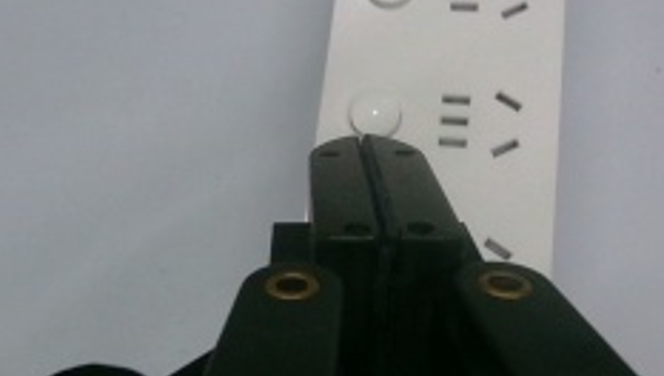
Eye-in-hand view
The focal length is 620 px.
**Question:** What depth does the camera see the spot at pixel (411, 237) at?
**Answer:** 8.4 cm

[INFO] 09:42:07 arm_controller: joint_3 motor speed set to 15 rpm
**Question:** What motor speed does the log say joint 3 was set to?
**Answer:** 15 rpm

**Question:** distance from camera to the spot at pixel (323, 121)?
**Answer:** 19.0 cm

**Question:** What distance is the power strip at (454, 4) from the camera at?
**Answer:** 19.3 cm

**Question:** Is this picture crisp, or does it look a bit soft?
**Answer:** It looks a bit soft and slightly blurry.

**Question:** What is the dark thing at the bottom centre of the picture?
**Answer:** It is a black gripper with two fingers held close together.

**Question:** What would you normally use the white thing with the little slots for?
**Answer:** Plugging in electrical devices

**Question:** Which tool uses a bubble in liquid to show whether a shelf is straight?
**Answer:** A spirit level

